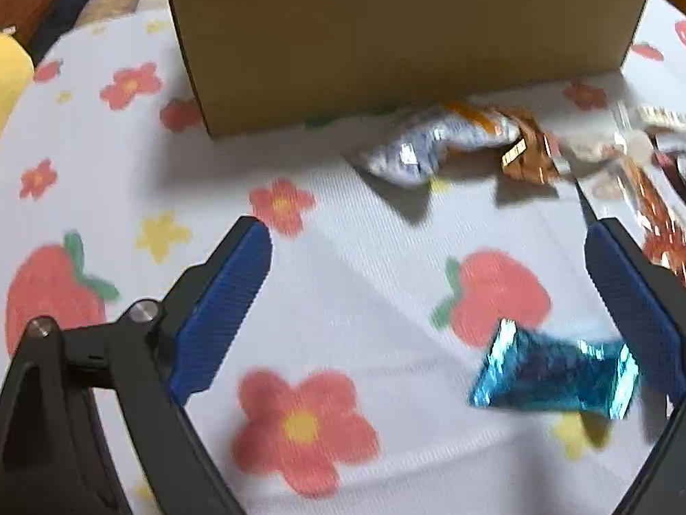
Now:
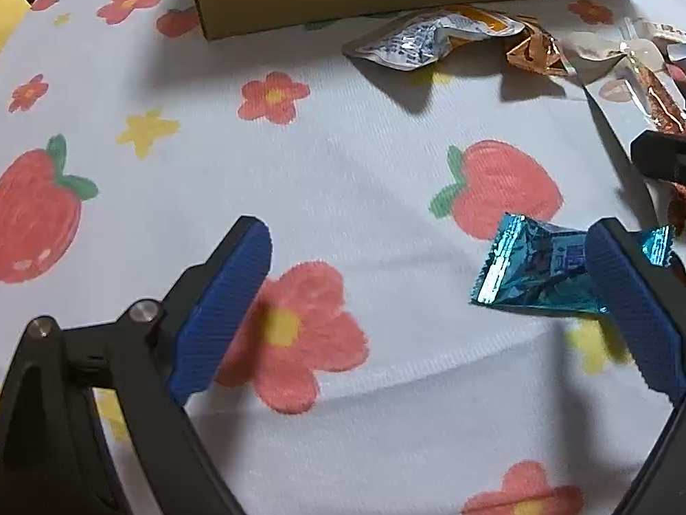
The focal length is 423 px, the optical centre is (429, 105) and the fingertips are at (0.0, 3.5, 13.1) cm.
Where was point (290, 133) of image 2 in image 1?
[297, 244]
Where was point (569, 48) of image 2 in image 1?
[564, 145]
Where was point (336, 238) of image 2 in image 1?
[345, 347]
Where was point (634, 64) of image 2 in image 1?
[626, 162]
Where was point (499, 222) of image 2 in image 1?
[493, 331]
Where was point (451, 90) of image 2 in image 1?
[448, 196]
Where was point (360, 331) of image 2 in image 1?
[370, 429]
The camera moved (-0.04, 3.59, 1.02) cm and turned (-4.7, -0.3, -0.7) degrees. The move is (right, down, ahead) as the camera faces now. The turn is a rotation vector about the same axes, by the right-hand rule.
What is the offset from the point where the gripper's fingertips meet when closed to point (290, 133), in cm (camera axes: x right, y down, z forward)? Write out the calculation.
Match in image 1: (297, 244)
Lens distortion: too large to triangulate
Estimated depth ≈ 17.3 cm
Right of the camera ≈ -6.0 cm
Down from the camera ≈ 1.2 cm
Offset = (right, down, depth) - fingertips = (-6.0, 1.2, 17.3) - (0.0, 3.5, 13.1) = (-6.0, -2.3, 4.2) cm
If I closed now, would that point be between the fingertips? no
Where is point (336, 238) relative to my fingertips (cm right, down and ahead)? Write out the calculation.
Match in image 1: (345, 347)
Lens distortion: too large to triangulate
Estimated depth ≈ 14.1 cm
Right of the camera ≈ -3.3 cm
Down from the camera ≈ 4.7 cm
Offset = (right, down, depth) - fingertips = (-3.3, 4.7, 14.1) - (0.0, 3.5, 13.1) = (-3.3, 1.2, 1.0) cm
If I closed now, would that point be between the fingertips? maybe
